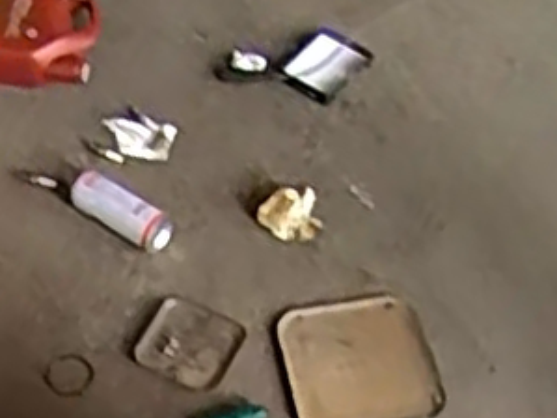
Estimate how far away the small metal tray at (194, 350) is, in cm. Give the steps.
Edge pixels: (145, 320), (229, 367)
True span ≈ 14.0 cm
Span in pixels = √((229 - 145)² + (367 - 320)²) = 96 px
Focal length ≈ 1130 px
Depth = focal length × true span / span in pixels = 1130 × 14.0 / 96 = 164.8 cm
